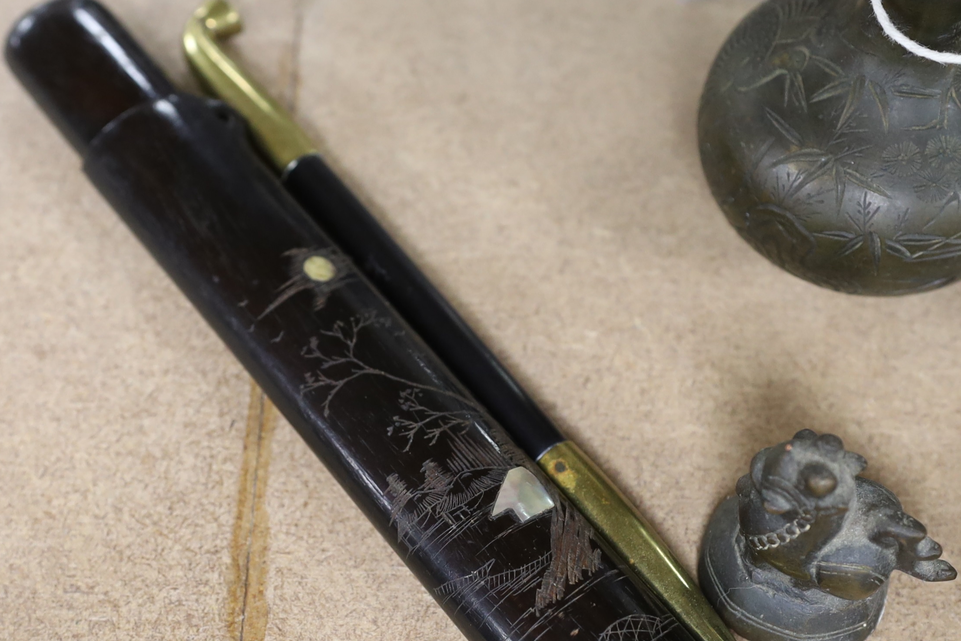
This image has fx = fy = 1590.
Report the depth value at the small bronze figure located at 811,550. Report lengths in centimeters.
around 28.6 cm

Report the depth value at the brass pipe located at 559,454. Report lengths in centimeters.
around 32.2 cm

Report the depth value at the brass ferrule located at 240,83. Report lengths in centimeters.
around 36.8 cm

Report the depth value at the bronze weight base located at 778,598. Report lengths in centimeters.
around 30.4 cm

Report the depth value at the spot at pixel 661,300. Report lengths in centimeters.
around 35.6 cm

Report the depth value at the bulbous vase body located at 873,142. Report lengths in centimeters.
around 30.6 cm

